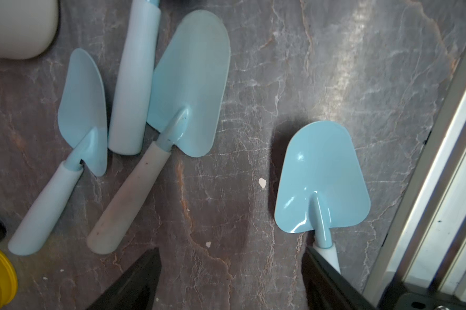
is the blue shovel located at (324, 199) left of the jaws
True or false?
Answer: false
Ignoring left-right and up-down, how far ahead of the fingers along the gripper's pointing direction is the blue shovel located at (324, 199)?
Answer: 5.4 centimetres
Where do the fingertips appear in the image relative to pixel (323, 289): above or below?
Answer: above
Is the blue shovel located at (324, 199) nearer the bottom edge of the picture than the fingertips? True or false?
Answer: false
